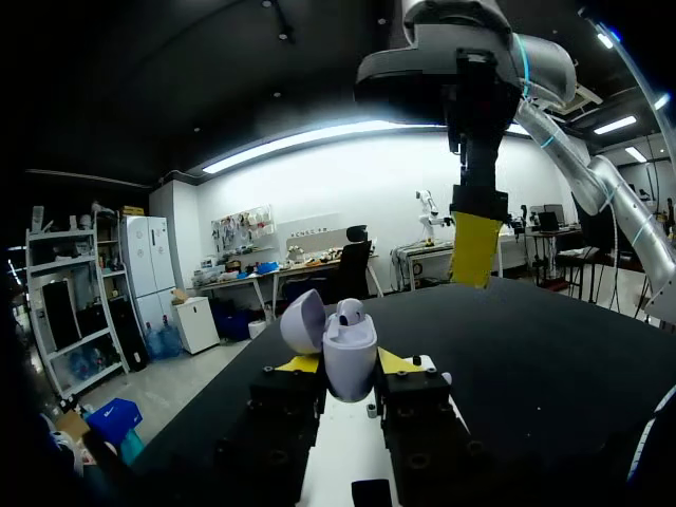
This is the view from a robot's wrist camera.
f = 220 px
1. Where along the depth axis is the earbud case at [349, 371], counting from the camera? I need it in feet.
0.3
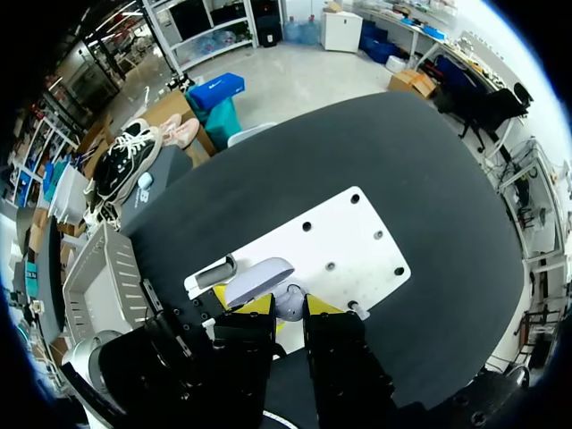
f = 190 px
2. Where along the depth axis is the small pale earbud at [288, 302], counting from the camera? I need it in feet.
0.4
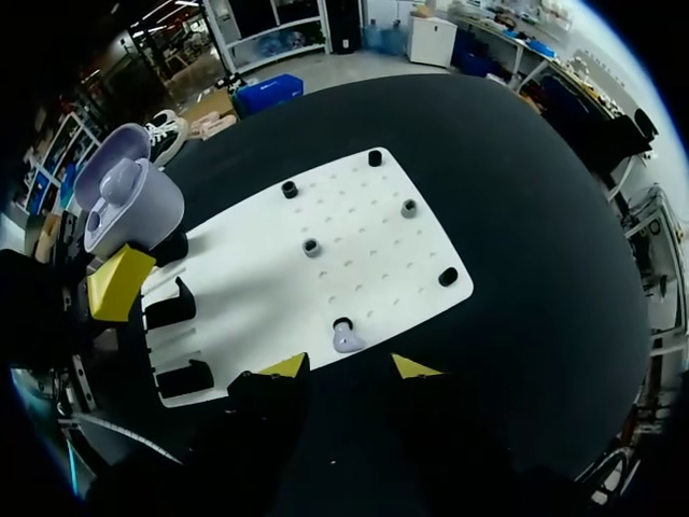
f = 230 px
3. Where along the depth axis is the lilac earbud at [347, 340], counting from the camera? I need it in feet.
0.4
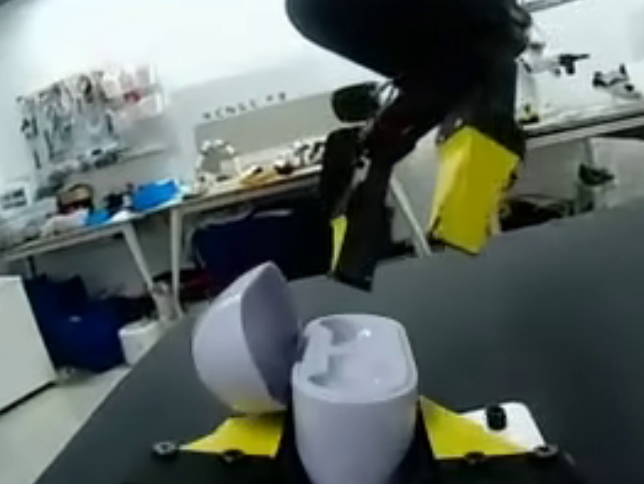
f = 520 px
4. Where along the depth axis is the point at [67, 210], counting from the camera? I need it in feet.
10.3
